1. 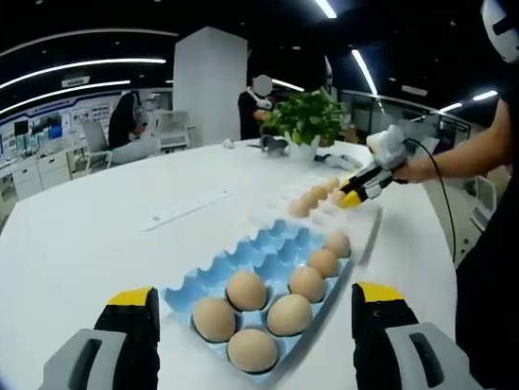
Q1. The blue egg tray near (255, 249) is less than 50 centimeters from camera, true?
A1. yep

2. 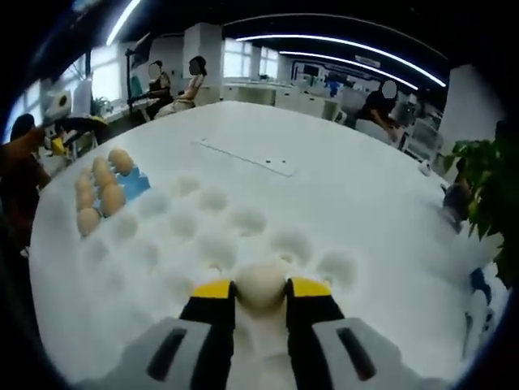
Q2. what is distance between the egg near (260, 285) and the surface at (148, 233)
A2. about 13.2 centimeters

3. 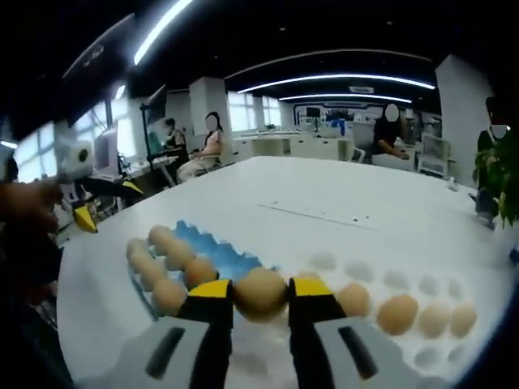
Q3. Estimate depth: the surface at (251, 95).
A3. about 535.0 centimeters

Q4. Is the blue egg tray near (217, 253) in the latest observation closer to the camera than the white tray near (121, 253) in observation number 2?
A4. nope

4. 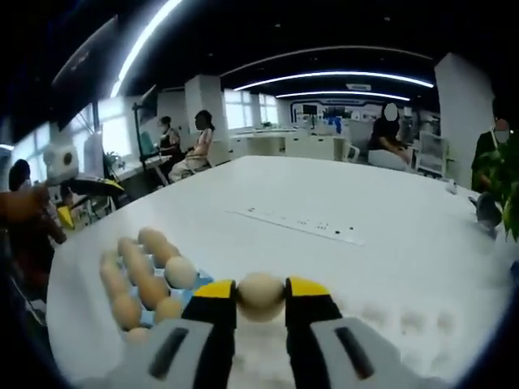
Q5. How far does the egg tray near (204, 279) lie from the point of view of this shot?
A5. about 18.3 centimeters

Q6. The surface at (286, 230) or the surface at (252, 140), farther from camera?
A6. the surface at (252, 140)

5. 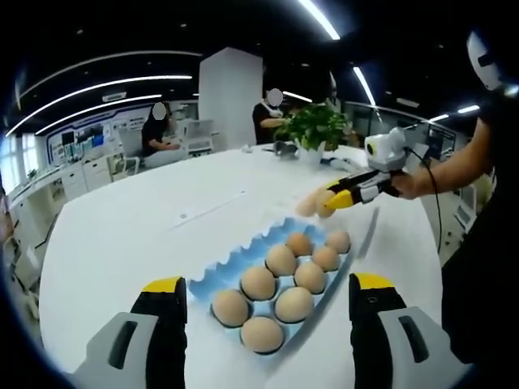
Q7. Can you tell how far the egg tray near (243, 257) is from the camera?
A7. about 24.8 centimeters

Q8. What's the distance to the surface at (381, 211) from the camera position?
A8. about 43.3 centimeters

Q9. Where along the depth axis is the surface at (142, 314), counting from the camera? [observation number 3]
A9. about 14.6 centimeters

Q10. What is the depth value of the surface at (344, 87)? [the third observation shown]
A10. about 444.4 centimeters

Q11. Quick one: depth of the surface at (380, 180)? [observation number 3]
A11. about 51.5 centimeters

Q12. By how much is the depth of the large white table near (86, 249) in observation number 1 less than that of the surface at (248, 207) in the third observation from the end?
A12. 16.9 centimeters

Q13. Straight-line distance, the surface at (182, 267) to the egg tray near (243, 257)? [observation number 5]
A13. about 11.1 centimeters

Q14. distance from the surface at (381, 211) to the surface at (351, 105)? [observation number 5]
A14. about 485.0 centimeters

